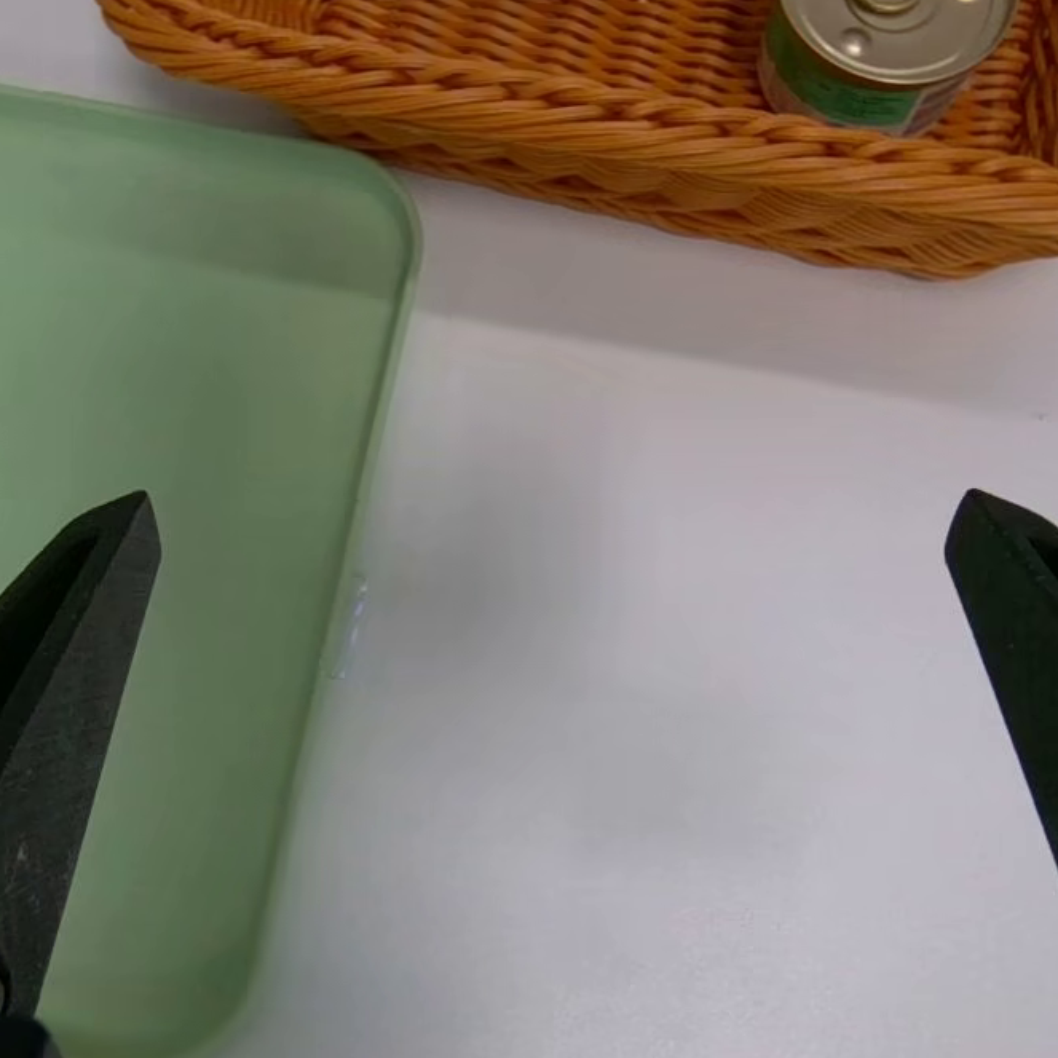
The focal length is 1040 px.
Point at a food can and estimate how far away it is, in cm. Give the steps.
Position in the image: (873, 50)
Edge pixels: (761, 62), (979, 62)
Apparent size = 979 - 761 = 218 px
Real size: about 5.9 cm
Depth = focal length * real size / apparent size = 1040 * 5.9 / 218 = 28.1 cm
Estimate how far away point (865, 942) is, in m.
0.280
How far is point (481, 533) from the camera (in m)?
0.304
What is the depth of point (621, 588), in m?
0.301
